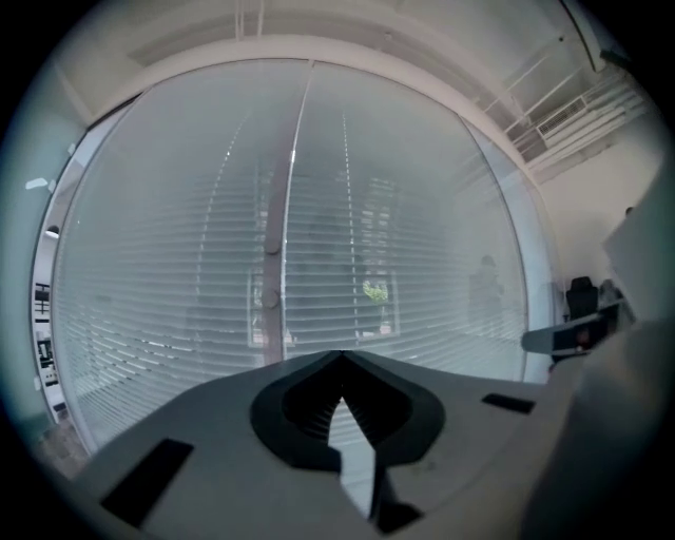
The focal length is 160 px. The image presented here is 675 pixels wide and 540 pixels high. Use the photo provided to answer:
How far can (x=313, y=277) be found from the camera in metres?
0.327

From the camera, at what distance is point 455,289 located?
0.406 m

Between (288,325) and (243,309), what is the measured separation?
97mm

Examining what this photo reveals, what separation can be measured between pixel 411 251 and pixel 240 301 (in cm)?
41.5

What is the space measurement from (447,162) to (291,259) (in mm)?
744

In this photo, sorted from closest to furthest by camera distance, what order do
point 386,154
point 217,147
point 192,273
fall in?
1. point 192,273
2. point 217,147
3. point 386,154

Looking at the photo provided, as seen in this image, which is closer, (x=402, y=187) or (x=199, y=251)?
(x=199, y=251)

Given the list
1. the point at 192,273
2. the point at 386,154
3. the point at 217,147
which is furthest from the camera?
the point at 386,154

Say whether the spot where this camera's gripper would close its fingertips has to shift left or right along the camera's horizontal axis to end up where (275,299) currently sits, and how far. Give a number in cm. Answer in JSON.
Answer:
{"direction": "left", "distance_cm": 13.4}

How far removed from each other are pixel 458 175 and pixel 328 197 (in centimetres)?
60.2

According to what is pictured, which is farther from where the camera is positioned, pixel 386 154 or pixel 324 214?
pixel 386 154

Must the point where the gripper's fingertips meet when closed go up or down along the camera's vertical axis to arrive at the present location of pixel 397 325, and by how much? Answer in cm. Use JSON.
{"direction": "down", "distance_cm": 7.4}

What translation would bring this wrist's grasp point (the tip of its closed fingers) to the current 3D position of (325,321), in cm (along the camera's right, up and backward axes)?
(-3.7, -5.0, -20.5)

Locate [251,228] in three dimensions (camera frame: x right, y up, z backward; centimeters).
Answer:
(-19.1, 9.2, -31.5)

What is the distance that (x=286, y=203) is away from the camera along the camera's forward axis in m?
0.342

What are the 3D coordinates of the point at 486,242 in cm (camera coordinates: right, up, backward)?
(58.0, 11.3, -49.0)

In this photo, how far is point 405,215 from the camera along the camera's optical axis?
411 millimetres

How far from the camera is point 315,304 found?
12.51 inches

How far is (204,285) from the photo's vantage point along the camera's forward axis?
272mm

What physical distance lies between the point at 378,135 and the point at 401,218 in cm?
34.9

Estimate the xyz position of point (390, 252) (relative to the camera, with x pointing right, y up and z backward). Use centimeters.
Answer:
(12.6, 4.4, -37.8)

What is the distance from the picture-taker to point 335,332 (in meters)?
0.315

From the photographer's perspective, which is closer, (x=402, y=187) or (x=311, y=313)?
(x=311, y=313)

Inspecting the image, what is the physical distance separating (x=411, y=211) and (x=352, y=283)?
27.8cm

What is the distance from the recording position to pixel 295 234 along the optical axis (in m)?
0.335

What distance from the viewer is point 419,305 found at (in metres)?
0.369

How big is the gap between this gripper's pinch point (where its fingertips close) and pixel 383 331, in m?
0.259
